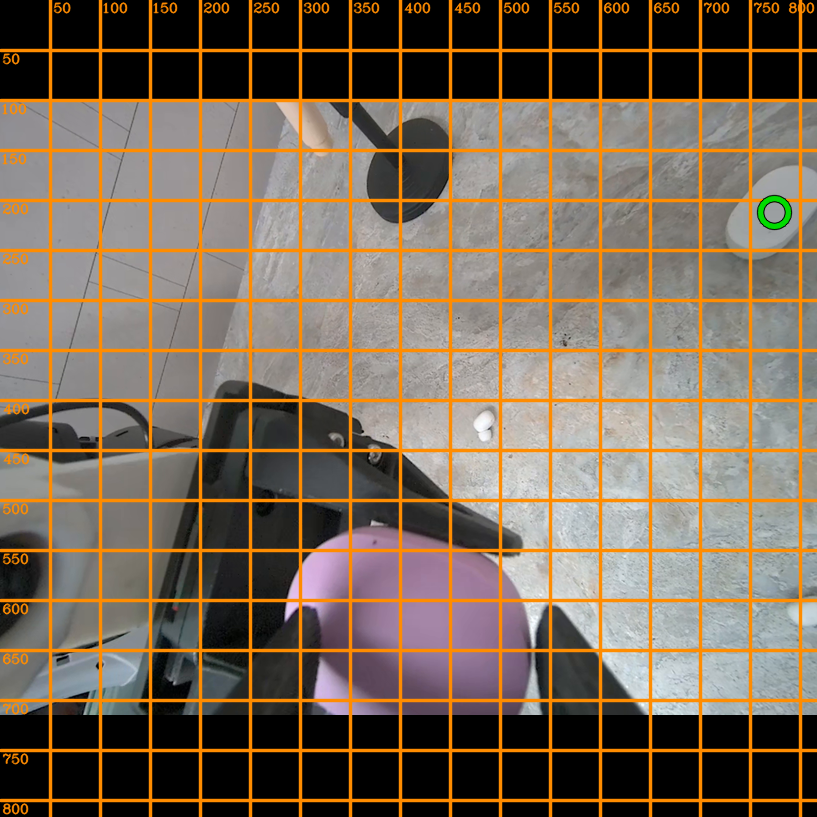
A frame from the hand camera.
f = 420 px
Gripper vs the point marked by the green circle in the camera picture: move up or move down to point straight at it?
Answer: up
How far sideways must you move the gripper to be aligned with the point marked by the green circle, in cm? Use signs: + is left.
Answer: -25.0
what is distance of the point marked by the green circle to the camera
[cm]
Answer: 29.6
